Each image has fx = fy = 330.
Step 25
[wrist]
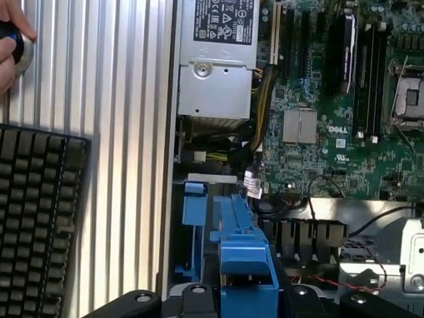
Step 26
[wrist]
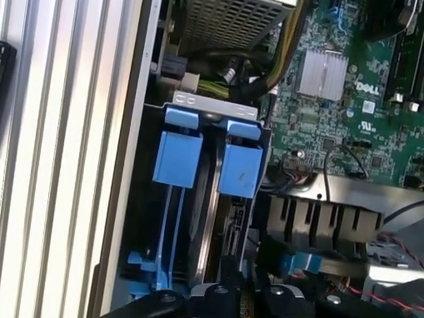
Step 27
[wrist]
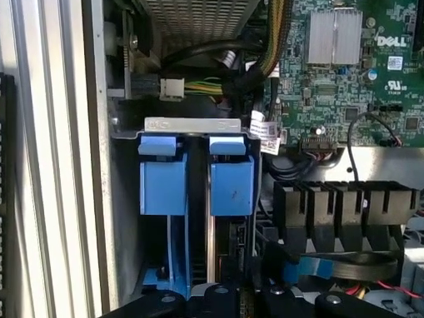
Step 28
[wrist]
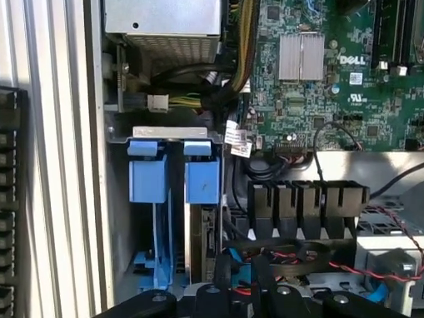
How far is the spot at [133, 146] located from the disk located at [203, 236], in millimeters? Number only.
75
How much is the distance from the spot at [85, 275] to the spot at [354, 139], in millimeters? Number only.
340
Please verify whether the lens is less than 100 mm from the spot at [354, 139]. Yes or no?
no
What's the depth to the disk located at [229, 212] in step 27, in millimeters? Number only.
161
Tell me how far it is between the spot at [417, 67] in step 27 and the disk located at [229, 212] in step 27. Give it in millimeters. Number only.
243
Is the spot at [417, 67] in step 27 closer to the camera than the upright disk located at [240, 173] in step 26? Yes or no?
no
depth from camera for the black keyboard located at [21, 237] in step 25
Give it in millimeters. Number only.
417
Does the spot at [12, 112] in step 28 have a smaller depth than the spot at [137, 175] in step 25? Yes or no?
yes
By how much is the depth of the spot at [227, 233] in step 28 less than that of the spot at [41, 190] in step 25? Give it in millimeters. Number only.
159
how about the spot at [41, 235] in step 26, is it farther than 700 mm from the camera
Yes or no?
no
